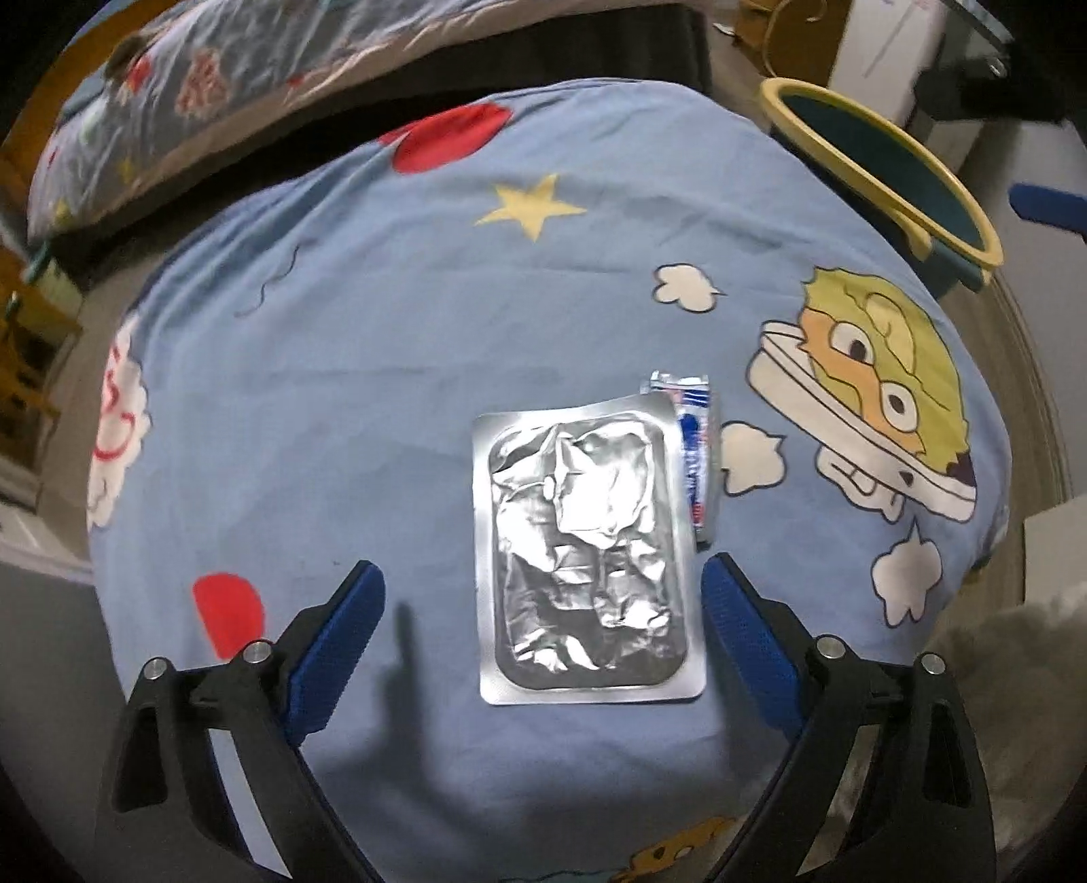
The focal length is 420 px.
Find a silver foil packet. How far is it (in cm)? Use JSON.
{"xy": [586, 581], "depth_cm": 12.0}
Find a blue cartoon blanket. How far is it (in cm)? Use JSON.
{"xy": [541, 246], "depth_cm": 17.8}
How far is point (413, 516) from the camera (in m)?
0.14
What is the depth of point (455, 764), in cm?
10.4
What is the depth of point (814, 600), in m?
0.12
